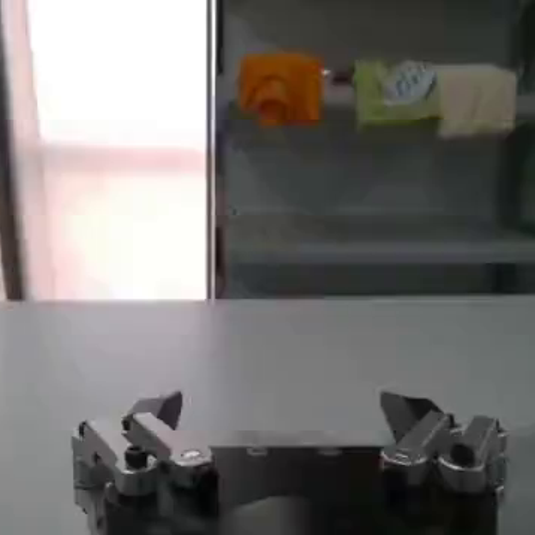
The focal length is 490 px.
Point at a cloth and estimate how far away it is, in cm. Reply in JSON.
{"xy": [280, 76], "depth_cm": 105.2}
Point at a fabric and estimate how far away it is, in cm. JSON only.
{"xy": [477, 87], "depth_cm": 111.5}
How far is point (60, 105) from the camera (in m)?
1.597
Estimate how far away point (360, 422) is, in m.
0.375
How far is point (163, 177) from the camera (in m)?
1.648
